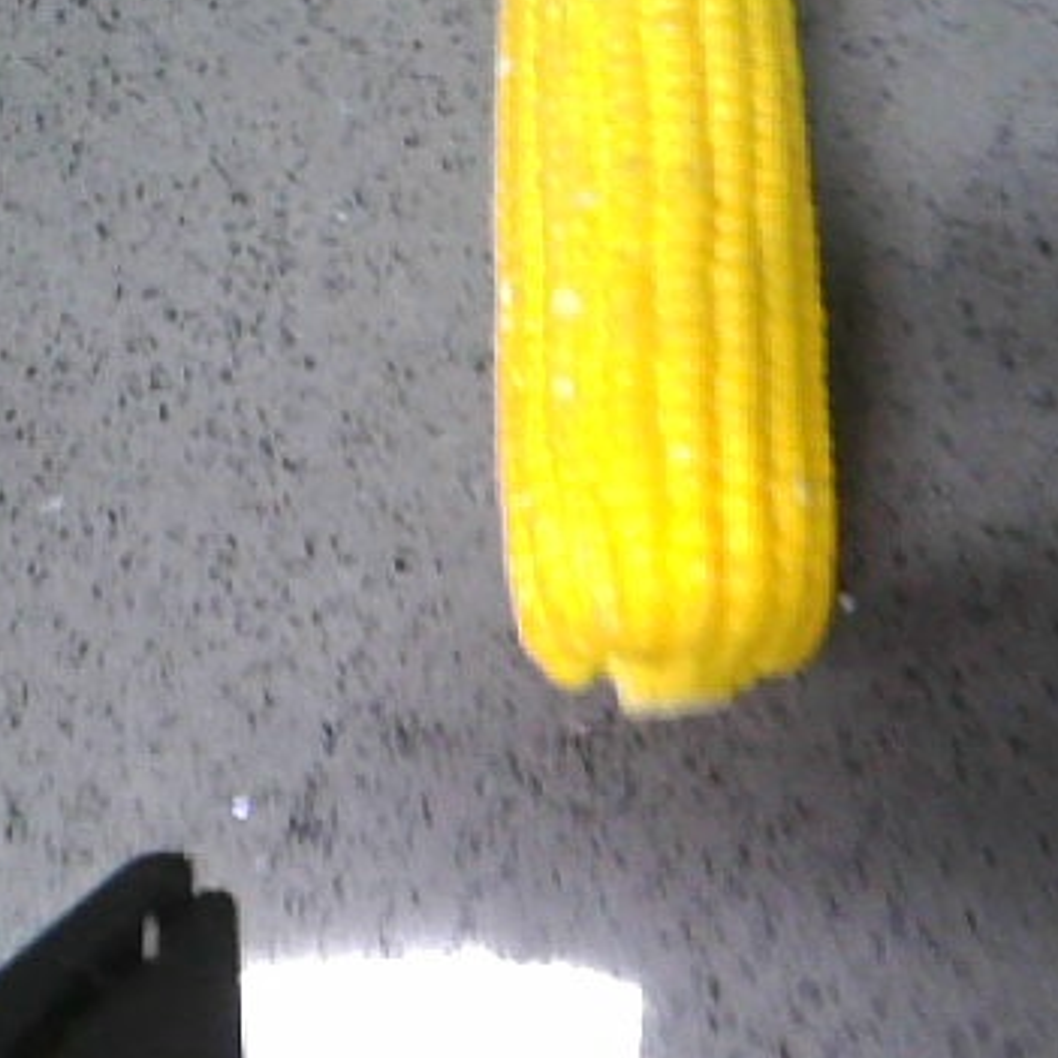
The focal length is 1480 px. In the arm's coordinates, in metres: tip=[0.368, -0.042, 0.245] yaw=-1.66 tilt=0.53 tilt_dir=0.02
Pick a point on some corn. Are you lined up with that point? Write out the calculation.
Corn: at (658, 293)
Where the gripper would land: (717, 867)
Error right in the picture ≈ -0.004 m
Error up in the picture ≈ 0.082 m
Picture right, in the arm's axes = (cos(yaw), sin(yaw)) = (cos(-1.66), sin(-1.66)) = (-0.089, -0.996)
Picture up, in the arm's axes = (-sin(yaw), cos(yaw)) = (0.996, -0.089)
Move = error right × picture right + error up × picture up = -0.004 × (-0.089, -0.996) + 0.082 × (0.996, -0.089) = (0.082, -0.003) m
New position = tip + move = (0.368, -0.042) + (0.082, -0.003) = (0.450, -0.045) m
Distance to move = √(0.082² + (-0.003)²) = 0.082 m
Lined up (within 0.02 m)? 0.082 ≥ 0.02, so no
